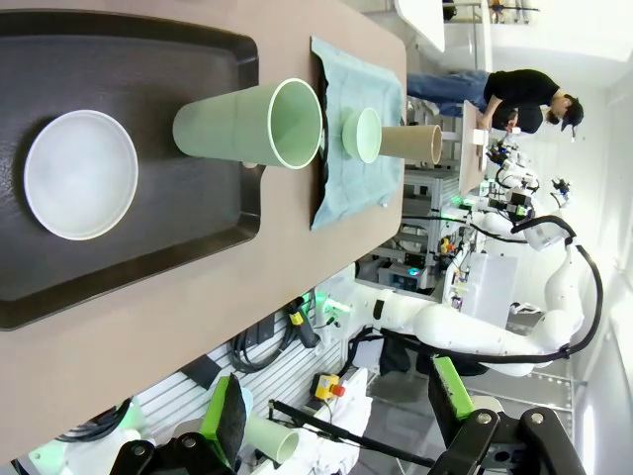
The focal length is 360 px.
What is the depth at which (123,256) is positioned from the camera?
393 mm

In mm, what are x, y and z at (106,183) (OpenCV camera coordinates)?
(-210, -63, 325)

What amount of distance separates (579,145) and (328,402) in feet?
14.857

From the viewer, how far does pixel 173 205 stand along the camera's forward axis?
457 millimetres

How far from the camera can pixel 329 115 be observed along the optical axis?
2.297 ft

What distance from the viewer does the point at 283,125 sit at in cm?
40.3

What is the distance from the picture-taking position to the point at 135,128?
37.1cm

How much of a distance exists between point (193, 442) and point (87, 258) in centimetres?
34.5

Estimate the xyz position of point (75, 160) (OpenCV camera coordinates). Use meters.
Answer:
(-0.234, -0.084, 0.297)

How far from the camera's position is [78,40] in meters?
0.270

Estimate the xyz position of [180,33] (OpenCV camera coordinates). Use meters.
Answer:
(-0.162, -0.264, 0.373)

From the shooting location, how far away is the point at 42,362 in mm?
307

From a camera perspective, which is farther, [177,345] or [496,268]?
[496,268]

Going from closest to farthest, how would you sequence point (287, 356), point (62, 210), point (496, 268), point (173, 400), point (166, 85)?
point (62, 210) < point (166, 85) < point (173, 400) < point (287, 356) < point (496, 268)

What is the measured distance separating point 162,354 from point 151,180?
0.257 m

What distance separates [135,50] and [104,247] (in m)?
0.232

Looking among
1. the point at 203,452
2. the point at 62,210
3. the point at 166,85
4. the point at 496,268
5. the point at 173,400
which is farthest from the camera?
the point at 496,268

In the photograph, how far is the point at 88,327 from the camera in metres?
0.365

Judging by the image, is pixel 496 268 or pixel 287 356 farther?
pixel 496 268

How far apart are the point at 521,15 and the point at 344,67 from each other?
13.590ft

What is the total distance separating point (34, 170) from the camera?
259 millimetres

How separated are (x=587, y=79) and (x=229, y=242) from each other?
4.835 meters
